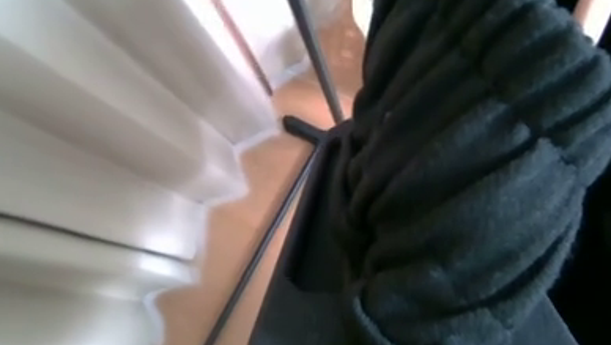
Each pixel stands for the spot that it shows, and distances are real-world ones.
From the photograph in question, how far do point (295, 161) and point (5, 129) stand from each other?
2.503ft

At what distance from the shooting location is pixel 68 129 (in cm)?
89.7

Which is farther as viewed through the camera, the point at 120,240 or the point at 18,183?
the point at 120,240

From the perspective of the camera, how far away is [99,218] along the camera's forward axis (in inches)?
38.62

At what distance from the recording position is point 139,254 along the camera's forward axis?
3.642 feet

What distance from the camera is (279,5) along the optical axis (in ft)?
4.073

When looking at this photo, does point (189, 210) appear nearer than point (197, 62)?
No

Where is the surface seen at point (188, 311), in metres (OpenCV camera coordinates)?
(-0.303, 0.360, 1.367)

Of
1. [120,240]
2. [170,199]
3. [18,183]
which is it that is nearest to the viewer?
[18,183]

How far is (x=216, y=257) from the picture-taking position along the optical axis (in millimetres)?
1397

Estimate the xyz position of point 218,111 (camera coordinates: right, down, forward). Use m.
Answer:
(-0.216, -0.152, 1.298)

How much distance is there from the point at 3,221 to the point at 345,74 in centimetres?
92.0

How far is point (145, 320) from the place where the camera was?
51.66 inches

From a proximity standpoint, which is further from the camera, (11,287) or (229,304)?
(229,304)

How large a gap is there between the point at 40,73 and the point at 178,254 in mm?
630

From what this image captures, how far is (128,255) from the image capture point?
1070 mm

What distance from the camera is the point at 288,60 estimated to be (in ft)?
4.823

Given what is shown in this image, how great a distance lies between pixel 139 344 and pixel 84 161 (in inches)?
20.56

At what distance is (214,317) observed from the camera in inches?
52.94

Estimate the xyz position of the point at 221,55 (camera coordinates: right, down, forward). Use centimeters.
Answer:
(-17.9, -24.8, 110.8)

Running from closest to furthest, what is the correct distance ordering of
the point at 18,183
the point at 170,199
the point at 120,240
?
the point at 18,183, the point at 120,240, the point at 170,199

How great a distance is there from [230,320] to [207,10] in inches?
29.93

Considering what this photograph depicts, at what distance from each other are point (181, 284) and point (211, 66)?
1.872ft
